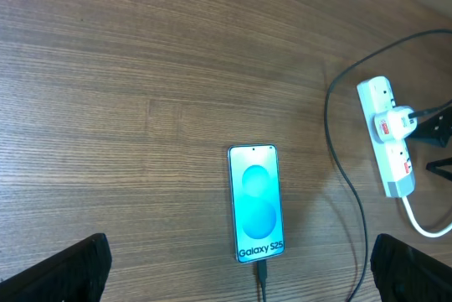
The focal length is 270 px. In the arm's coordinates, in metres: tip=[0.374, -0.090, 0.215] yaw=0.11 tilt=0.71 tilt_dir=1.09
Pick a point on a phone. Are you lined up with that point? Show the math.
Phone: pixel (254, 166)
Spot straight below the gripper: (155, 202)
Gap right in the image ≈ 0.121 m
Gap up in the image ≈ 0.044 m
Image right, in the arm's axes = (cos(yaw), sin(yaw)) = (cos(0.11), sin(0.11)) = (0.994, 0.110)
Image up, in the arm's axes = (-sin(yaw), cos(yaw)) = (-0.110, 0.994)
Move = gap right · image right + gap up · image up = 0.121 · (0.994, 0.110) + 0.044 · (-0.110, 0.994) = (0.115, 0.057) m
Target = tip + move = (0.374, -0.090) + (0.115, 0.057) = (0.489, -0.033) m
Distance to move = √(0.115² + 0.057²) = 0.128 m
Lined up (within 0.02 m)? 0.128 ≥ 0.02, so no
